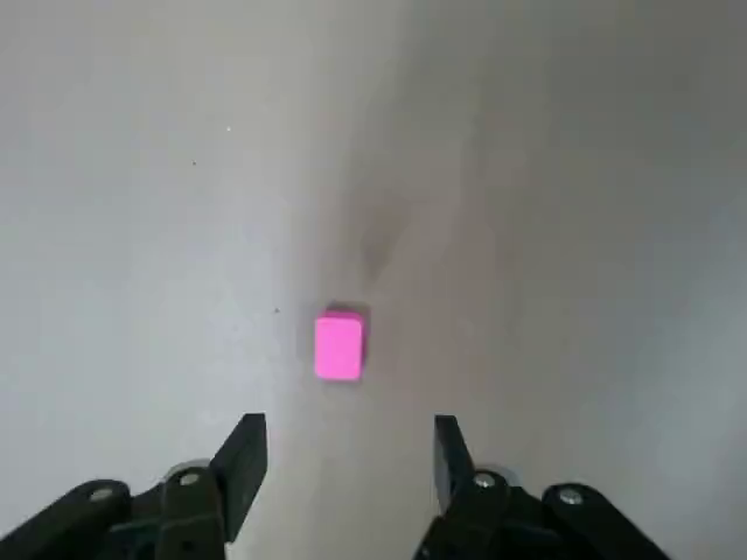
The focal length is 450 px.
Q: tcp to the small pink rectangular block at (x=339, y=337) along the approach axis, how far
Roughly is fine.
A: About 0.07 m
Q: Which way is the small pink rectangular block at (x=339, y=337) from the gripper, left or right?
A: Left
